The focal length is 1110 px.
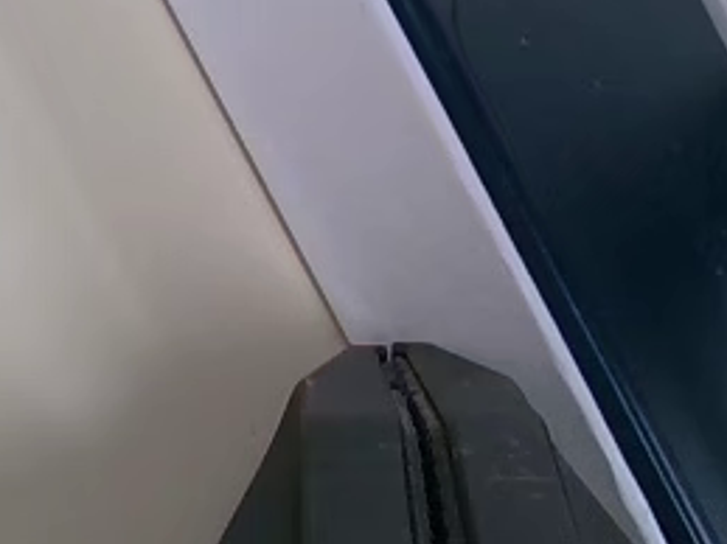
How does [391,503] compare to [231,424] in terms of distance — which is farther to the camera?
[231,424]

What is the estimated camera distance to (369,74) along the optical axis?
0.317 ft

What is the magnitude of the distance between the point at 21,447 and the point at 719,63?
104 millimetres

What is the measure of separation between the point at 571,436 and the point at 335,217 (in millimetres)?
29

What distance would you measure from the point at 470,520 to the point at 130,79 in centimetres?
5.6

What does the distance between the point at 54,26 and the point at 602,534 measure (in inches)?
2.54

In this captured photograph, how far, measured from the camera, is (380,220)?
101mm

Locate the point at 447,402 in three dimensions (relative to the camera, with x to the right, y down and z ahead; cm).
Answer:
(0.6, 1.0, 8.4)

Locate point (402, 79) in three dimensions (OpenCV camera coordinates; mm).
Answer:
(3, -16, 95)

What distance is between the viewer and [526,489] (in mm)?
72

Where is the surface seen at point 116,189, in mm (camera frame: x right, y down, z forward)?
(-22, -7, 99)

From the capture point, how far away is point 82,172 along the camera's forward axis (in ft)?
0.32

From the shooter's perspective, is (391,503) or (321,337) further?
(321,337)

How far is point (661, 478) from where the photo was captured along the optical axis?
9.6cm

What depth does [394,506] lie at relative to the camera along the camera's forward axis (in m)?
0.07

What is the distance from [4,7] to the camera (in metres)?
0.10

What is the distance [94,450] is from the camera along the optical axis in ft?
0.29

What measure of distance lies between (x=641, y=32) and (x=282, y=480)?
0.08 m

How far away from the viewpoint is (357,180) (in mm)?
101

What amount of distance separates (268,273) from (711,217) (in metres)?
0.05
